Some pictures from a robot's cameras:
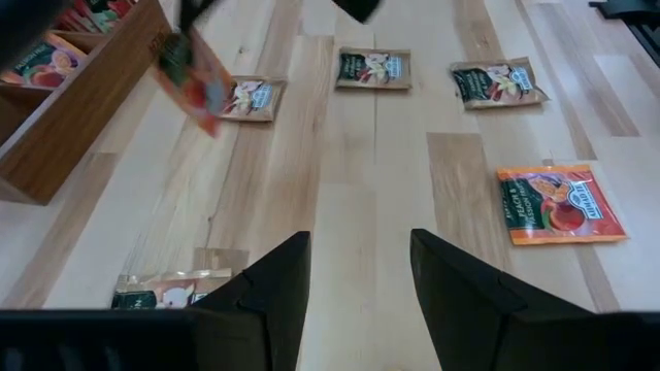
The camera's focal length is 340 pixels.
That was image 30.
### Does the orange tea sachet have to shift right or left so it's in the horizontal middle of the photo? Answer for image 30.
Left.

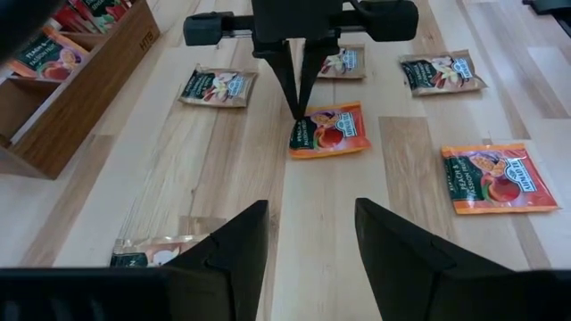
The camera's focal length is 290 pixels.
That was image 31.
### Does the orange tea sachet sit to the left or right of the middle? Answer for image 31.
Right.

